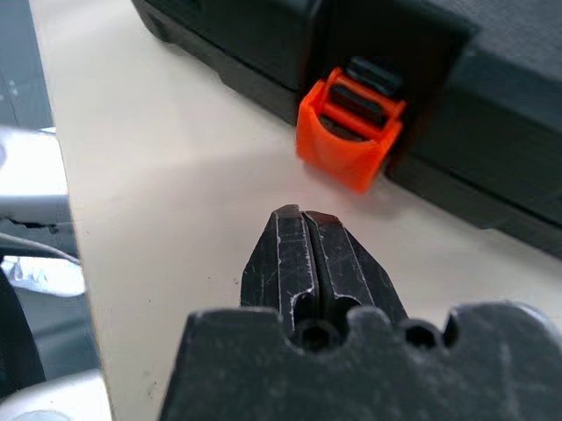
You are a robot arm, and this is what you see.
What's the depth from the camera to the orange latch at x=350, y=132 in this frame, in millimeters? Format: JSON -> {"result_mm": 105}
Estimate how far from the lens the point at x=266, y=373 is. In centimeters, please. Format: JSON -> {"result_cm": 4.4}
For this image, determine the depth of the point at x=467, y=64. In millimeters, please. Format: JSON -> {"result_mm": 77}
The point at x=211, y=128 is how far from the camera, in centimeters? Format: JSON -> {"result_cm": 14.2}
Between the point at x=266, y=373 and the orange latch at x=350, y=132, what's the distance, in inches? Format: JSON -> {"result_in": 3.1}
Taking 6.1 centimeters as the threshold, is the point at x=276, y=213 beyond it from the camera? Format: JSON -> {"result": true}
